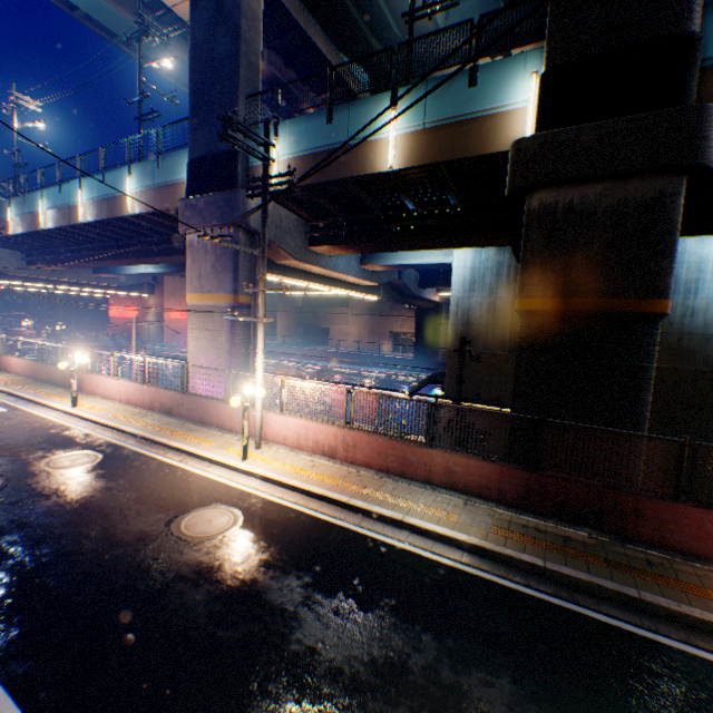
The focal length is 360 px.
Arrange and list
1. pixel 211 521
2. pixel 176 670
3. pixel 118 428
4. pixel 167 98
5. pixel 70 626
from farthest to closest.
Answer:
1. pixel 167 98
2. pixel 118 428
3. pixel 211 521
4. pixel 70 626
5. pixel 176 670

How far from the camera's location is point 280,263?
59.1ft

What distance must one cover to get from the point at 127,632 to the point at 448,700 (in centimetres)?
430

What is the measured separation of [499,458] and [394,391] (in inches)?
451

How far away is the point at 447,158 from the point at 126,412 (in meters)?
15.4

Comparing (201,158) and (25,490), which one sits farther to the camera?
(201,158)

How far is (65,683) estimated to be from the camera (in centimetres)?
418

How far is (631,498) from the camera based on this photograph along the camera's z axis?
24.2 ft

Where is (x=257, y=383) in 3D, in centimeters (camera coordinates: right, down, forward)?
(-311, 86, 1123)

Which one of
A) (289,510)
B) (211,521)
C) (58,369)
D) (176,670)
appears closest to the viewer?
(176,670)

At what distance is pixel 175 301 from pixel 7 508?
42455 mm

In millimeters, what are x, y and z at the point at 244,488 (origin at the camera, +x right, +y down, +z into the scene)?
(-2888, 3405, 9195)

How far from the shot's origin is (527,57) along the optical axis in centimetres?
983

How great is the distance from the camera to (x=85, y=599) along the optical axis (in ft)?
17.7

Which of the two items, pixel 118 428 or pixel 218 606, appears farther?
pixel 118 428

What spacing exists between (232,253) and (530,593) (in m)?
14.4

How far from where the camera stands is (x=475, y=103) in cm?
1054

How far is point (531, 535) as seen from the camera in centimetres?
739

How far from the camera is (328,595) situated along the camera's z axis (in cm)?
575

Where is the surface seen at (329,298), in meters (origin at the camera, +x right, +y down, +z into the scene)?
(-4.77, -10.22, 62.28)

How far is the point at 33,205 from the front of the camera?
24.3 metres

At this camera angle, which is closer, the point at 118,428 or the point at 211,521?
the point at 211,521

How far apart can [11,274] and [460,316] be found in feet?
132
